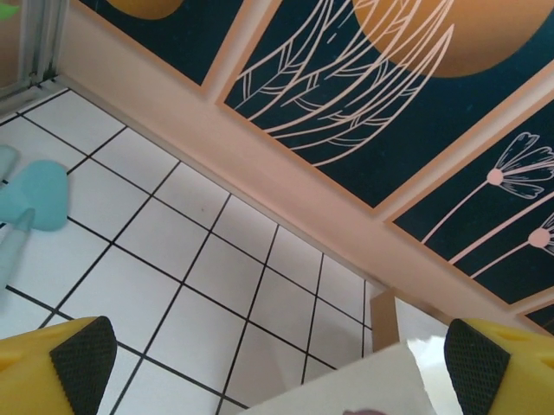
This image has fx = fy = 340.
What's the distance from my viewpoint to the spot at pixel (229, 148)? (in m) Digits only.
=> 0.581
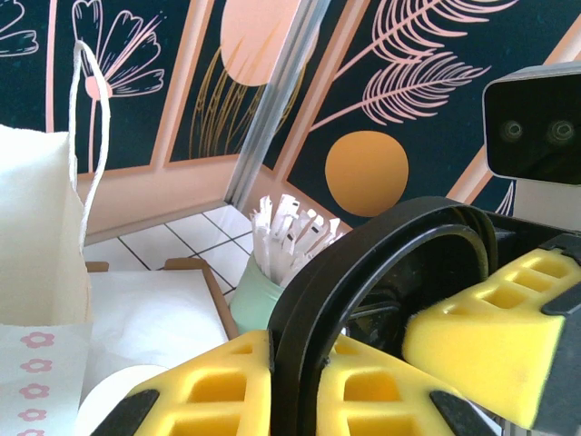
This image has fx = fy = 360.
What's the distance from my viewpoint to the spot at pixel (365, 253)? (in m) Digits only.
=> 0.071
